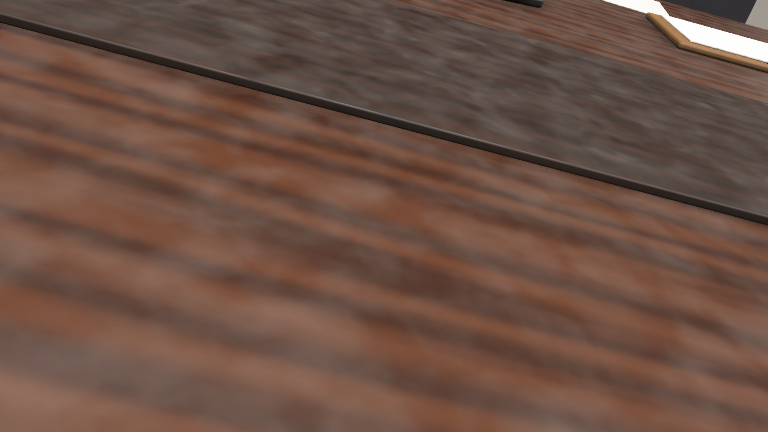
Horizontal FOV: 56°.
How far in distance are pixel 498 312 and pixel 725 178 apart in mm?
339

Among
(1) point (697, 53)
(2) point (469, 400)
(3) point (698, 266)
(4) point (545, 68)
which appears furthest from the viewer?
(1) point (697, 53)

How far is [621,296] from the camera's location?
1.317 ft

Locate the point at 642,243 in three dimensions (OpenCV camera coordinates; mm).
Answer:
(167, 18, 468)

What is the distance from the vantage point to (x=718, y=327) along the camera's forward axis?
39.8cm

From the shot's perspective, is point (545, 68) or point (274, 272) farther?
point (545, 68)

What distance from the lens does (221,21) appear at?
2.061 ft

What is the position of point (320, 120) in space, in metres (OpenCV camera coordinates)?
(-0.045, -0.068, 0.513)

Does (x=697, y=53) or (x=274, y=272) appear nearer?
(x=274, y=272)

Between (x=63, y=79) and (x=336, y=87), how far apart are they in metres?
0.193

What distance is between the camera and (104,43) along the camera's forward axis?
0.522 metres

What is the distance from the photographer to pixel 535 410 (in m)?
0.301

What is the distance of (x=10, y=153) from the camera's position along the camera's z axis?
0.373 meters

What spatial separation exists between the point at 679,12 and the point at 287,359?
1.402m

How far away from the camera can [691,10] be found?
1.525 metres

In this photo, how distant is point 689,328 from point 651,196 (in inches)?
6.90

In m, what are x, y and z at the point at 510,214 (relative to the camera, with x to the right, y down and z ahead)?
(0.080, -0.001, 0.457)

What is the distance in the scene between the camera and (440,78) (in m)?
0.642

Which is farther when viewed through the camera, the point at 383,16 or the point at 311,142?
the point at 383,16

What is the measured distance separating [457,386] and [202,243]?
0.454 ft

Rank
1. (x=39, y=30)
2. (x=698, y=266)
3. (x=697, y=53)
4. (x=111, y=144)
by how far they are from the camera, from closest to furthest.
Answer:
(x=111, y=144) < (x=698, y=266) < (x=39, y=30) < (x=697, y=53)

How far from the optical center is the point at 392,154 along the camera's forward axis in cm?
49.2

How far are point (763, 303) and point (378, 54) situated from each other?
0.380 m
